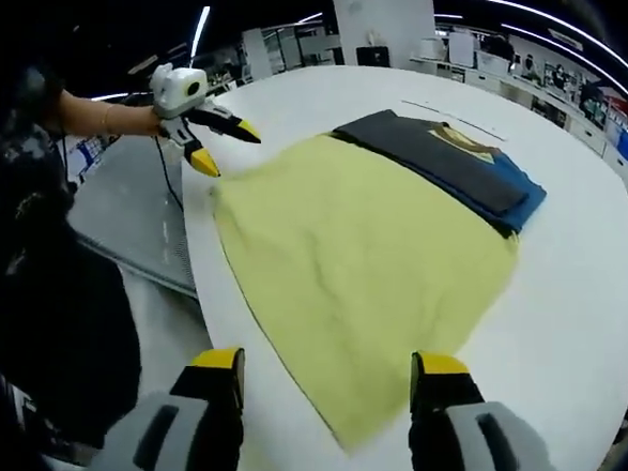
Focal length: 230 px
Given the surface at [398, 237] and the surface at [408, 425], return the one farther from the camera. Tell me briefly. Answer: It's the surface at [398, 237].
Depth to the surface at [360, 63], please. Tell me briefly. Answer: Its depth is about 204.7 centimetres.
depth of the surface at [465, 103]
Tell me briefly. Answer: I'd estimate 47.0 centimetres.
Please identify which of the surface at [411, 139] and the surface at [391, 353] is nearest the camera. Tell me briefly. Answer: The surface at [391, 353] is closest.
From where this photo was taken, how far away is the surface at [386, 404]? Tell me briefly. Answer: 11.1 centimetres or so.
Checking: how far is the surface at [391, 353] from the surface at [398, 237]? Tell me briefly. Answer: Straight line: 10.6 centimetres.
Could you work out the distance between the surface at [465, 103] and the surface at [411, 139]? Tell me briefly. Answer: Around 40.5 centimetres.
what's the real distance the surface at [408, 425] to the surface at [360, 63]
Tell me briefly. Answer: roughly 293.8 centimetres
